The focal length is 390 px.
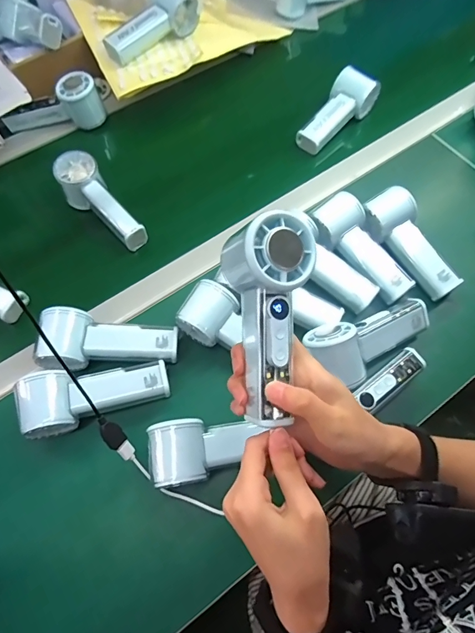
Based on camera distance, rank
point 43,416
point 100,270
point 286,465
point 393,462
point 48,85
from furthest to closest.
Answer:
point 100,270, point 48,85, point 43,416, point 393,462, point 286,465

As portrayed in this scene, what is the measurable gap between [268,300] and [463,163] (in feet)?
1.707

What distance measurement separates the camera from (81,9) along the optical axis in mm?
641

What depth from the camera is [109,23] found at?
62.9cm

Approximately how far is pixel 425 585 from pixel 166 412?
0.307m

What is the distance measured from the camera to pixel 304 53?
82.5cm

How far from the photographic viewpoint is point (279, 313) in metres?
0.282

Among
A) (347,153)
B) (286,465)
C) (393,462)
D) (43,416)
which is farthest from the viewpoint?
(347,153)

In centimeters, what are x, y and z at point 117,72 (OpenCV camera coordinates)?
(-18.2, -37.0, 59.2)

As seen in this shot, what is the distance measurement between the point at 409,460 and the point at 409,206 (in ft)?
1.054

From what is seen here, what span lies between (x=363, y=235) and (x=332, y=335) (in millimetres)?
163

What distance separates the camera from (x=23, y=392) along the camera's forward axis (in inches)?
15.72

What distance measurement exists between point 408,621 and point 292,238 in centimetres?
34.3

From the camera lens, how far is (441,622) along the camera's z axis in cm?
27.8

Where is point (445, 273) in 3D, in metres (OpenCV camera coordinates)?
(0.254, -0.052, 0.476)

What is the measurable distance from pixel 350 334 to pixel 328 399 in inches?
5.75

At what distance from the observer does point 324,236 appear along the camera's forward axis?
484 millimetres

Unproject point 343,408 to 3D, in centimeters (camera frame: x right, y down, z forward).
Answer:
(7.5, 6.5, 27.6)

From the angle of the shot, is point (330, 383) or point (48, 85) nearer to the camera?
point (330, 383)

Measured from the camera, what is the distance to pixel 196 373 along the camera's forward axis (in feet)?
1.469

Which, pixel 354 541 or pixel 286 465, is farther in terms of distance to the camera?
pixel 354 541

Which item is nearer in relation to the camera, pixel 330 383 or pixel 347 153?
pixel 330 383

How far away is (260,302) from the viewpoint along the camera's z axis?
0.930ft
